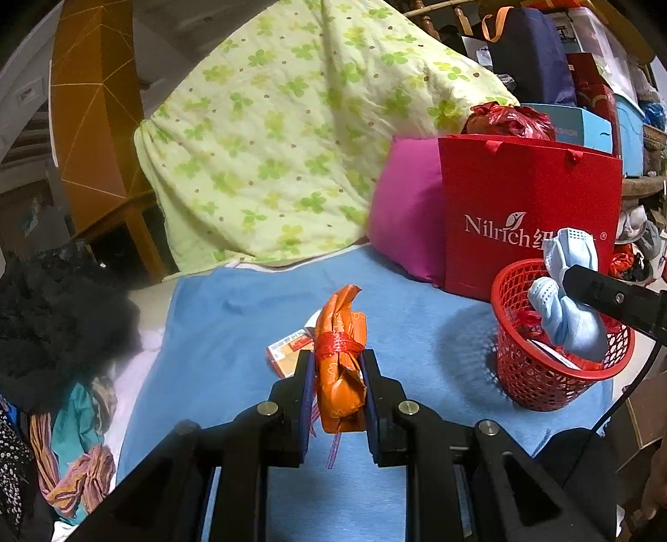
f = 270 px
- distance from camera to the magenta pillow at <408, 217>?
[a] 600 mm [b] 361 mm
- [a]
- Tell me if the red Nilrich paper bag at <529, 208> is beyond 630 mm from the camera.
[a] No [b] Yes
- [a]
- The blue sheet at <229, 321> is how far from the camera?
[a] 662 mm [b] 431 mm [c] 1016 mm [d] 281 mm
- [a]
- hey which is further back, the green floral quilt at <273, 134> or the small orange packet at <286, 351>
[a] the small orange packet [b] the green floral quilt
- [b]
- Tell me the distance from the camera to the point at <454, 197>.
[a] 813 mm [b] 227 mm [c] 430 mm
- [c]
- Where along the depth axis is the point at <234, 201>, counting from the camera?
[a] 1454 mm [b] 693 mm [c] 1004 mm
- [c]
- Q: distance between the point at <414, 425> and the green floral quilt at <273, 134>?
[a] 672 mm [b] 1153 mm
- [b]
